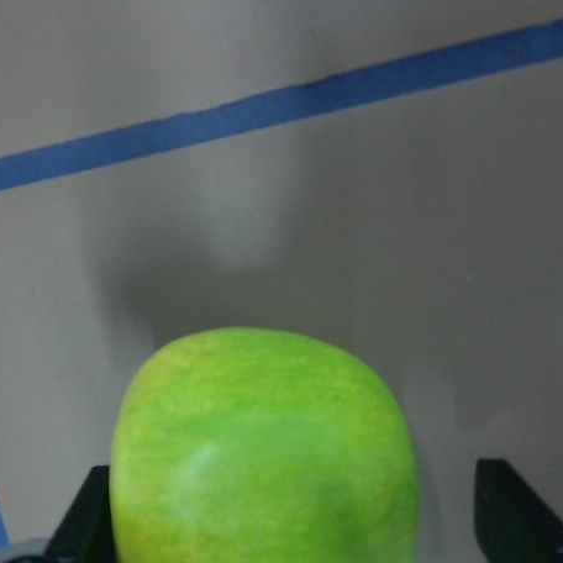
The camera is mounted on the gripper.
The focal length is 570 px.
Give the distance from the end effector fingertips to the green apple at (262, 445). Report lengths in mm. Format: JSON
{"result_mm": 26}
